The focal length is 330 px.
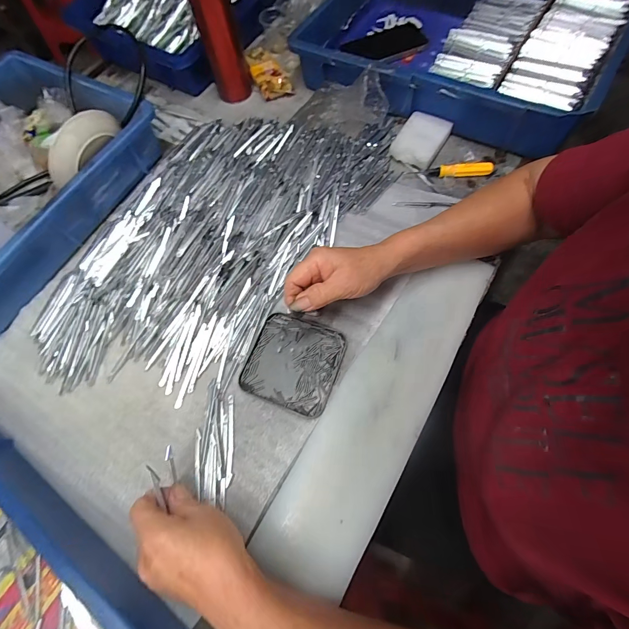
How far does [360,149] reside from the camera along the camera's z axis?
1.547ft

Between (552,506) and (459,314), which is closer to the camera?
(552,506)

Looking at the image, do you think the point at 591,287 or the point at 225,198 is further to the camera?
the point at 225,198

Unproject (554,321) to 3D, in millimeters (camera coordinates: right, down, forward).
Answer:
(186, 6, 256)

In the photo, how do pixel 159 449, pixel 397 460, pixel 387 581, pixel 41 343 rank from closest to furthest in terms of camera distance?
pixel 397 460 → pixel 159 449 → pixel 41 343 → pixel 387 581

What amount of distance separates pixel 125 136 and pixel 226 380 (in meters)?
0.35

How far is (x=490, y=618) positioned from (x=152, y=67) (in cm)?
112.6

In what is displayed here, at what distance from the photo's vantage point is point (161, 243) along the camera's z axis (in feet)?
1.34

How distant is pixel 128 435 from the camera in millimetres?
360

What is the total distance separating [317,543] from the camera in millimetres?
298

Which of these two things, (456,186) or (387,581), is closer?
(456,186)

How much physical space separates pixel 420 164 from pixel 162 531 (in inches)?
19.51

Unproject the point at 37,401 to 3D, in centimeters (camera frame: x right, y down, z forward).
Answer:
(-32.0, 10.0, 38.1)

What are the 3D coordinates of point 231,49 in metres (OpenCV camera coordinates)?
(-0.126, -0.405, 0.504)

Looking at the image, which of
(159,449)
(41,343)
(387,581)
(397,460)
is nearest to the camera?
(397,460)

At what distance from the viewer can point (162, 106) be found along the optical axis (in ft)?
1.84

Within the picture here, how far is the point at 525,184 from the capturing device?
1.052 feet

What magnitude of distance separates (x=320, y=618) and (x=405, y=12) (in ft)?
2.75

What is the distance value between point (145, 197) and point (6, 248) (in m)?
0.17

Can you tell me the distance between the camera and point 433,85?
0.42 m

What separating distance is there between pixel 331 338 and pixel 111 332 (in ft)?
0.89

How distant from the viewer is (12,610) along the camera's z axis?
30.2cm

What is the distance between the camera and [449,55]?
466mm
